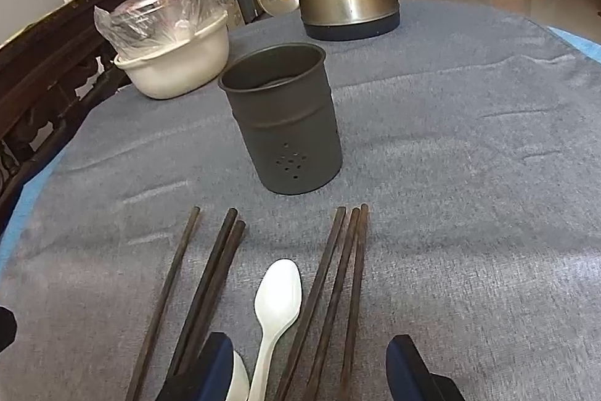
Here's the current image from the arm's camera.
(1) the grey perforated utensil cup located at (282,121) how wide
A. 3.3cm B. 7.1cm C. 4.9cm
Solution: B
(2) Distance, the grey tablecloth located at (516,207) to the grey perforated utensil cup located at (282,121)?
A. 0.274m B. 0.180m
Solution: B
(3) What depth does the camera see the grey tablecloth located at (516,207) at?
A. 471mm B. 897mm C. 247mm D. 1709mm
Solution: C
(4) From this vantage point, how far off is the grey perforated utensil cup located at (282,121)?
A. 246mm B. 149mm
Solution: A
